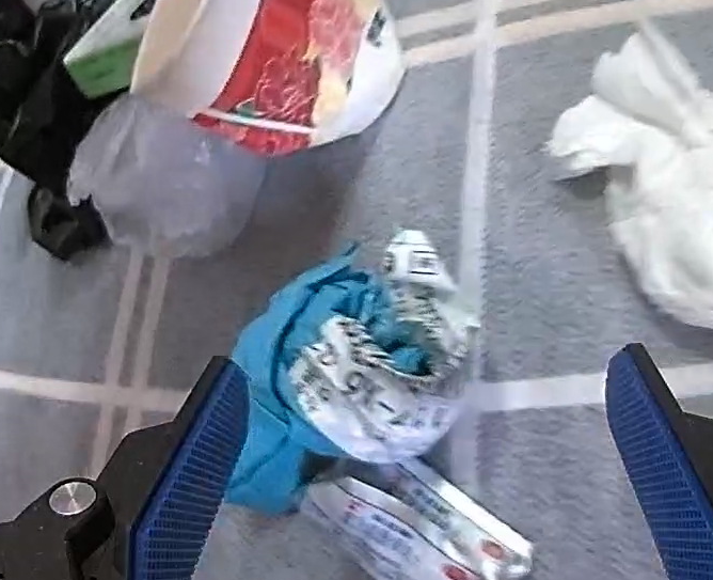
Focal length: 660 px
- Between point x=586, y=214 and point x=671, y=422, how far is it?
A: 9 cm
B: 16 cm
- A
- What's the depth to point x=586, y=214?
A: 16 cm
B: 78 cm
C: 36 cm
- A
- In terms of depth, which comes first from the camera: point x=548, y=314 or point x=671, y=422?
A: point x=671, y=422
B: point x=548, y=314
- A
- From where this photo was taken, how far away is point x=491, y=323?
A: 42 cm
B: 66 cm
C: 27 cm
D: 17 cm
- D
- What's the range from the camera to point x=685, y=546?
A: 28 cm
B: 4 cm
C: 8 cm
D: 15 cm
- C
- From the viewpoint of this shot, is point x=1, y=206 under 10 cm away?
A: No
B: Yes
- A
- At what distance from the camera does point x=337, y=373 appear?
A: 14 cm
B: 9 cm
- A
